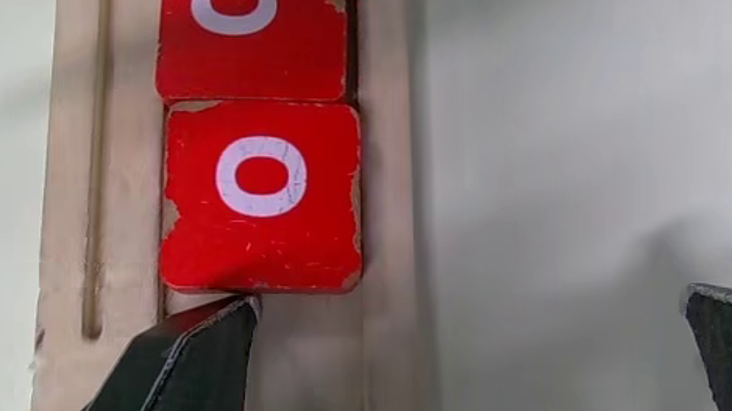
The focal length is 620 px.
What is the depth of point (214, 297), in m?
0.109
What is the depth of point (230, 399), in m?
0.087
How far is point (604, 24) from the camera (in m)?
0.147
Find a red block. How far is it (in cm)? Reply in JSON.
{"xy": [252, 5], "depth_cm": 11.3}
